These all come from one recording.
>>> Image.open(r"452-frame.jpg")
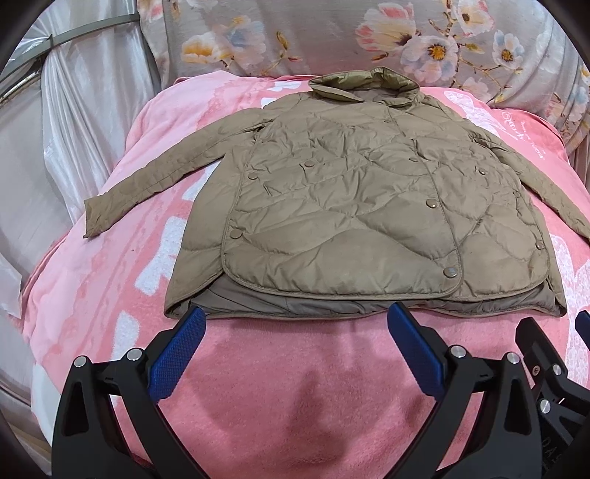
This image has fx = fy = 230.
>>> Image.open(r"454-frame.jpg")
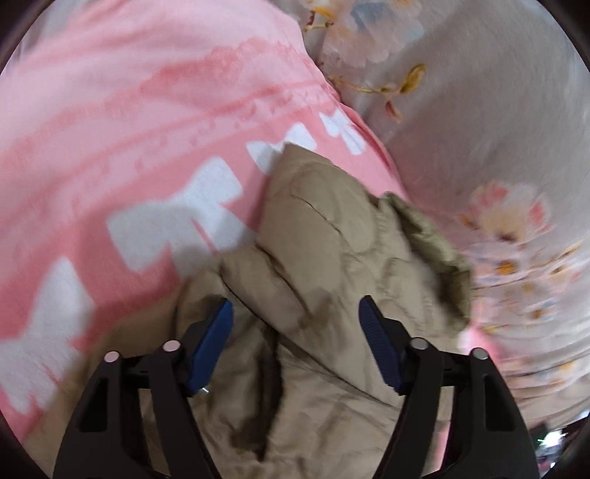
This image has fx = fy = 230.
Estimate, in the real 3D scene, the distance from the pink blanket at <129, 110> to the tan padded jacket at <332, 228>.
8.6 in
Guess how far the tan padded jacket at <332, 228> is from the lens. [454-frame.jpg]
6.6 in
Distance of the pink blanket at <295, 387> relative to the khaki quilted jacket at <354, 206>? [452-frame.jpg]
7.3 in
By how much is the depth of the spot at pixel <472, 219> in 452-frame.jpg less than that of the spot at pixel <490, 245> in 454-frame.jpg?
6.5 in
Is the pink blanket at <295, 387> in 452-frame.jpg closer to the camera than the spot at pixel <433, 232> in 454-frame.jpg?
yes
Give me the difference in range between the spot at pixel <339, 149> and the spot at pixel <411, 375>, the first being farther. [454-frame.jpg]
10.0 in
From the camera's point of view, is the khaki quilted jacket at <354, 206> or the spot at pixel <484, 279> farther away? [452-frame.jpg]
the khaki quilted jacket at <354, 206>
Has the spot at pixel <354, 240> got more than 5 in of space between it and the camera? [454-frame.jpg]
yes
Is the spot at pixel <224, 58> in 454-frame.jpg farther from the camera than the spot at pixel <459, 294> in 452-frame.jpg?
yes
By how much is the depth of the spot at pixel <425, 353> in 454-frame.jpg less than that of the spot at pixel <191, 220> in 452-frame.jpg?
7.6 in
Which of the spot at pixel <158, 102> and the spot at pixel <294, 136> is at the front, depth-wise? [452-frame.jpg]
the spot at pixel <294, 136>
